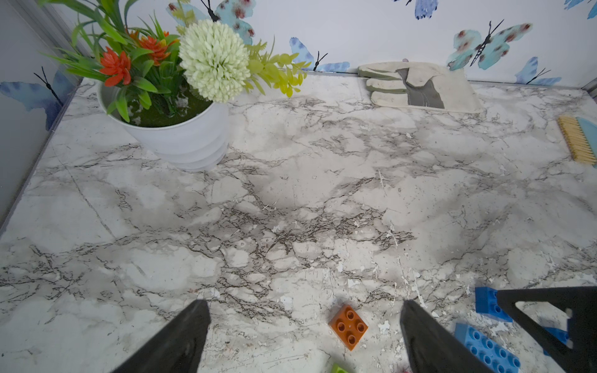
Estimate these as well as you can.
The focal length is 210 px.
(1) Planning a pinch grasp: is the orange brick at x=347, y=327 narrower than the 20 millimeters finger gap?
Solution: no
